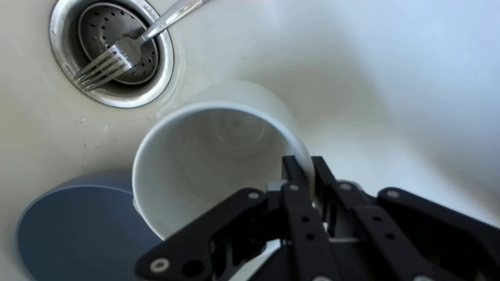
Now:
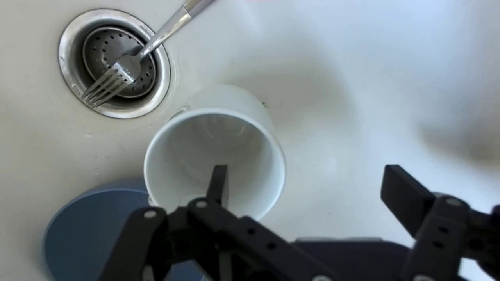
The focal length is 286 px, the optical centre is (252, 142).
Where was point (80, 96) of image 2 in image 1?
[72, 78]
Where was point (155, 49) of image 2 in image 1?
[159, 34]
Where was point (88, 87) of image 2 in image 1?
[82, 68]
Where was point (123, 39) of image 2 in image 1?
[125, 17]
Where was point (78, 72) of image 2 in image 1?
[71, 50]
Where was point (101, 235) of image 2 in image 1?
[81, 231]
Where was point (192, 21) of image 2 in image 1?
[203, 7]
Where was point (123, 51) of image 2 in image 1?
[125, 31]
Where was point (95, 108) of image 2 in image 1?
[87, 92]
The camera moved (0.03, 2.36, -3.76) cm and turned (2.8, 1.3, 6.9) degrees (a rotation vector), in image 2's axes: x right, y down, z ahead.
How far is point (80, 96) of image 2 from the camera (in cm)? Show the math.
Match in image 1: (72, 78)
Lens distortion: small
With the camera's turn undone = (72, 78) rotated by (-2.8, -1.3, -6.9) degrees = (59, 114)
Shift in x = 59 - 80 = -21 px
Pixels from centre = 59 - 252 = -193 px
Depth = (focal length · move right - pixels from centre · move ahead) / shift = (286 · 0.03 - (-193) · (-3.76)) / (-21) = (8.58 - 725.68) / (-21) = -717.1 / (-21) = 34.1 cm
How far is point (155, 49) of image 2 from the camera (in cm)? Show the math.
Match in image 1: (159, 34)
Lens distortion: small
With the camera's turn undone = (159, 34) rotated by (-2.8, -1.3, -6.9) degrees = (142, 61)
Shift in x = 142 - 155 = -13 px
Pixels from centre = 142 - 252 = -110 px
Depth = (focal length · move right - pixels from centre · move ahead) / shift = (286 · 0.03 - (-110) · (-3.76)) / (-13) = (8.58 - 413.6) / (-13) = -405.02 / (-13) = 31.2 cm
